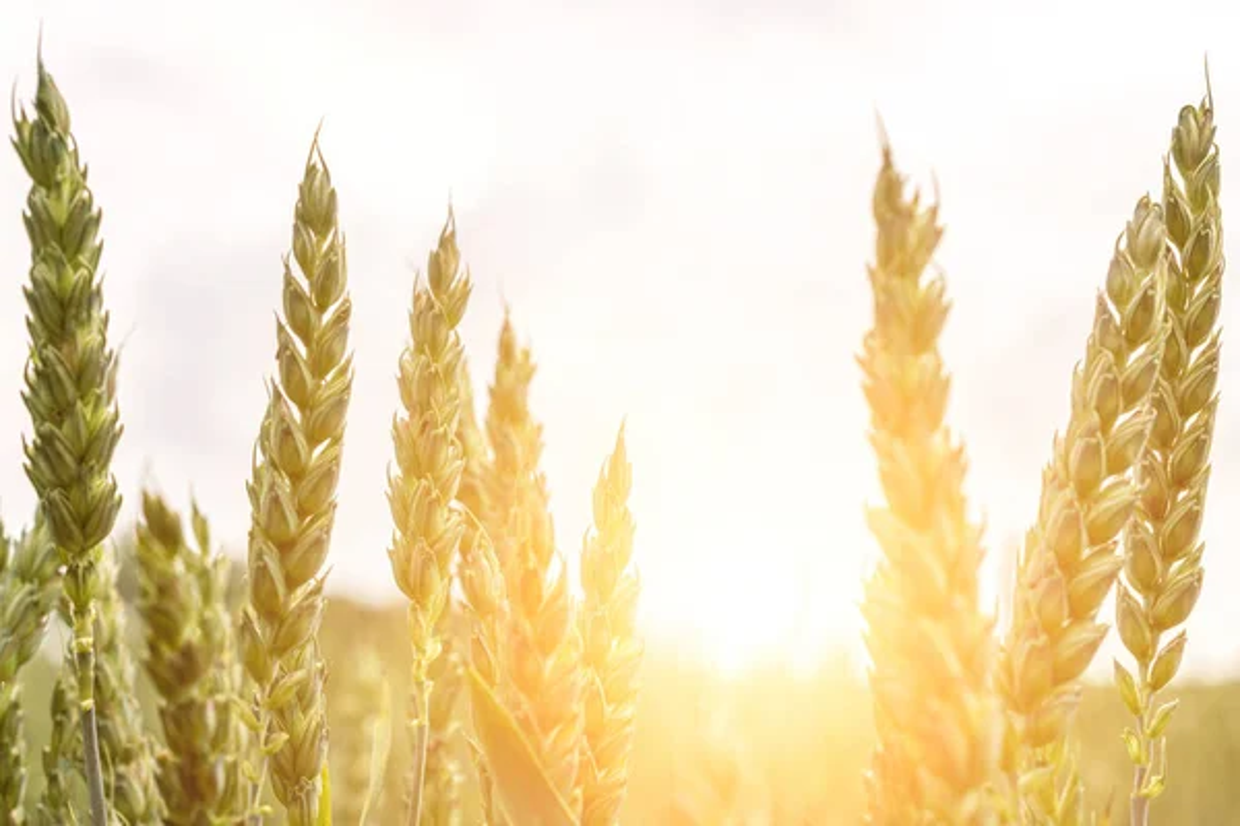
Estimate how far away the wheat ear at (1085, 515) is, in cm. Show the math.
Edge pixels: (1136, 205), (1030, 825)
True size ≈ 10.4 cm
Apparent size = √((1136 − 1030)² + (825 − 205)²) = 629 px
Focal length ≈ 2550 px
Distance = focal length × true size ÷ apparent size = 2550 × 10.4 ÷ 629 = 42.2 cm
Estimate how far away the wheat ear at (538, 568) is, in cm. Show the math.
Edge pixels: (505, 318), (576, 821)
True size ≈ 8.6 cm
Apparent size = √((576 − 505)² + (821 − 318)²) = 508 px
Distance = focal length × true size ÷ apparent size = 2550 × 8.6 ÷ 508 = 43.2 cm
